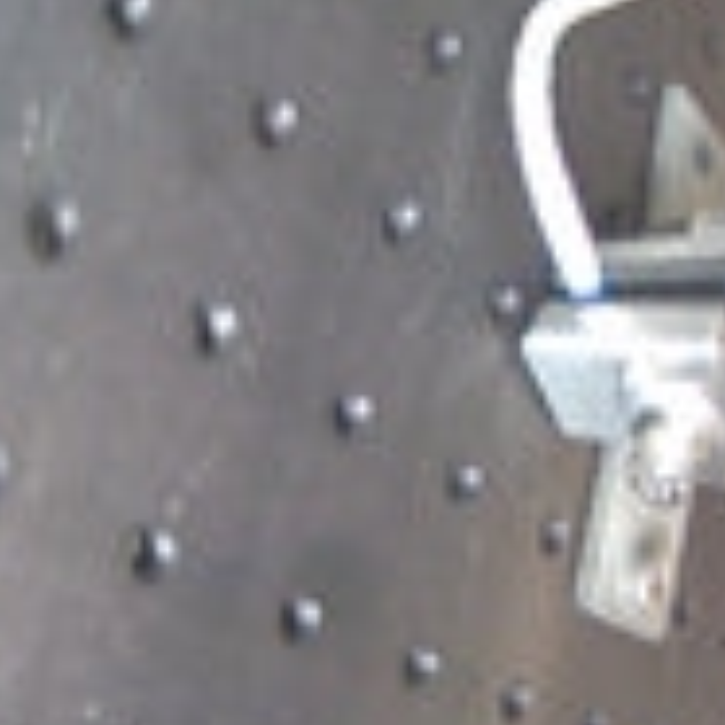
the spot at pixel 229,300 or the spot at pixel 541,635 nearer to camera Answer: The spot at pixel 229,300.
What's the z-distance of the spot at pixel 401,11 from the camera? Answer: About 131 millimeters.
From this vantage point, how far off is the spot at pixel 3,331? Answer: About 97 millimeters.
Which one's further back, the spot at pixel 479,689 or the spot at pixel 245,495? Answer: The spot at pixel 479,689.
Along the viewing direction, how far away is the spot at pixel 432,650? Answer: About 136 millimeters.
Not the pixel distance, the real one: how far is the spot at pixel 432,650 from the spot at pixel 401,11? Answer: About 81 millimeters.
